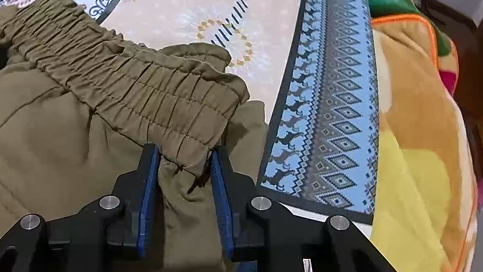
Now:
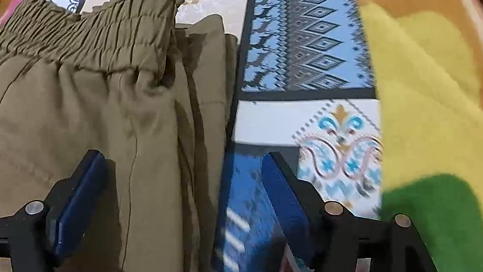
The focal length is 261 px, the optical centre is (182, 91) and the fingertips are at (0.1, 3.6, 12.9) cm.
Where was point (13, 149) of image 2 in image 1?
[12, 191]
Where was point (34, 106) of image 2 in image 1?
[49, 149]
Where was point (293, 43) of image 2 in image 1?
[316, 150]
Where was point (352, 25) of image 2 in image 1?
[370, 151]
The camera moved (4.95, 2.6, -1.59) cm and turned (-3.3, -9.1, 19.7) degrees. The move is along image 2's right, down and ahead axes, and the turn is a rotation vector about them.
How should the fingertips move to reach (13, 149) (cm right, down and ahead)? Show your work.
Match in image 1: (12, 191)
Lens distortion: too large to triangulate
Estimated depth: about 11.1 cm
Right of the camera: about -8.7 cm
Down from the camera: about 3.0 cm
From the fingertips = (right, down, depth) - fingertips = (-8.7, 3.0, 11.1) - (0.1, 3.6, 12.9) = (-8.8, -0.6, -1.8) cm
Between the fingers? no
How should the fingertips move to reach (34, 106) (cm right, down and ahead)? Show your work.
Match in image 1: (49, 149)
Lens distortion: too large to triangulate
Estimated depth: about 12.2 cm
Right of the camera: about -7.9 cm
Down from the camera: about 0.8 cm
From the fingertips = (right, down, depth) - fingertips = (-7.9, 0.8, 12.2) - (0.1, 3.6, 12.9) = (-8.0, -2.8, -0.7) cm
Between the fingers? no
